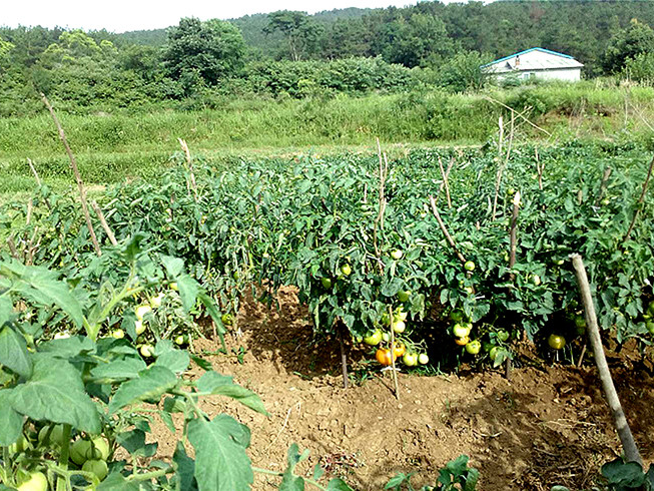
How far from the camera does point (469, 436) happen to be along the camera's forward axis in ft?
7.59

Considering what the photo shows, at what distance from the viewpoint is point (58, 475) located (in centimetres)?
81

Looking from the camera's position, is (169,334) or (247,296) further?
(247,296)

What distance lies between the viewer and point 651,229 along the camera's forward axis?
8.03ft

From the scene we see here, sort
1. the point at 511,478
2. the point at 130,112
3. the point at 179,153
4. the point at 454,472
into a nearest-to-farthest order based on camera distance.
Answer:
the point at 454,472, the point at 511,478, the point at 179,153, the point at 130,112

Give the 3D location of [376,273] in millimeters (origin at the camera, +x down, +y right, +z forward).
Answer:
(133, 238, 2530)

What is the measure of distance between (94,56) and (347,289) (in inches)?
1234

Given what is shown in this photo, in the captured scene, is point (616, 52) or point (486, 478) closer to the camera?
point (486, 478)

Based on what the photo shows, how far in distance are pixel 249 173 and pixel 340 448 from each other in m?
1.93

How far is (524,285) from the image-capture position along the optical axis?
7.78 ft

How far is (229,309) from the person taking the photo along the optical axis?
3092 mm

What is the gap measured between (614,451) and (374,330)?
112 centimetres

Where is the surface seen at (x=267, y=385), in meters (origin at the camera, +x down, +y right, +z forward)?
(0.76, -0.32, 2.84)

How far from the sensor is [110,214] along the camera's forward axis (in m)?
3.03

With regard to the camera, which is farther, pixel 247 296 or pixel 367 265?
pixel 247 296

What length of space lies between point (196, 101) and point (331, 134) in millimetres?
6374

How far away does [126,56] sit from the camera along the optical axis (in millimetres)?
26292

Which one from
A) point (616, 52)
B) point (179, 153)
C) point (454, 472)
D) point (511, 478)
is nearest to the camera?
point (454, 472)

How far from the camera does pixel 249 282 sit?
3360 mm

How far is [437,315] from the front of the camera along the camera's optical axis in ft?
10.6

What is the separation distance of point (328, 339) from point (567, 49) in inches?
2090

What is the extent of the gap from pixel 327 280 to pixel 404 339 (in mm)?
553

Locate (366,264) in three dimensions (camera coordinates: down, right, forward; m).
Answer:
(0.09, 0.19, 2.52)
